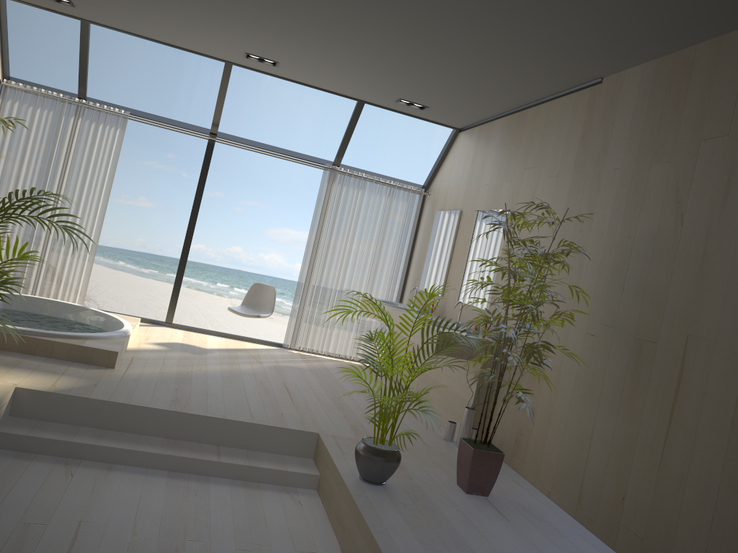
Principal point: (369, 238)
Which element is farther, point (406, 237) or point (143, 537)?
point (406, 237)

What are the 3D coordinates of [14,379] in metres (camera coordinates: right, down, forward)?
(-2.13, 0.85, 3.83)

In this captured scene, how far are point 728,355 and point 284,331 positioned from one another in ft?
49.1

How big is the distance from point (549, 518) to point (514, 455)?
0.84 metres

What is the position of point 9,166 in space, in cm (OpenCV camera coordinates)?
(-354, -70, 628)

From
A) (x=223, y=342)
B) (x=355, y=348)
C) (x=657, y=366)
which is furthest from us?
(x=355, y=348)

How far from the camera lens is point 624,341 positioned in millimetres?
3568

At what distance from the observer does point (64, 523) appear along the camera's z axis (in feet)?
9.32

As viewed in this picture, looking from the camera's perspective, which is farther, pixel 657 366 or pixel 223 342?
pixel 223 342

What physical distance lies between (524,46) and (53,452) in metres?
3.72

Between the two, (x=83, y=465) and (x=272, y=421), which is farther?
(x=272, y=421)

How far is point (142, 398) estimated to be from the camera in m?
4.04

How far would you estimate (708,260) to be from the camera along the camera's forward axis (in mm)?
3115

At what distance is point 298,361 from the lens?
649 centimetres

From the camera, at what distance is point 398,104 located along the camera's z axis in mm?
6366

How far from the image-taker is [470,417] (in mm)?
4580

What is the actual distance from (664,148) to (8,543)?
3.73 m

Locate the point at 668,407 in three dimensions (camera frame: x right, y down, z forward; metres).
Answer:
(1.48, 0.83, 3.15)

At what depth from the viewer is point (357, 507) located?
3.09 meters

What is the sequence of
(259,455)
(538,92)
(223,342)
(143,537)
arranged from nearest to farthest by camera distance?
(143,537)
(259,455)
(538,92)
(223,342)

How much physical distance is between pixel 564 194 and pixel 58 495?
3.58m

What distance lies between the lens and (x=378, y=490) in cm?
337

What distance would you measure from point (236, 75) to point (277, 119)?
1.54 metres
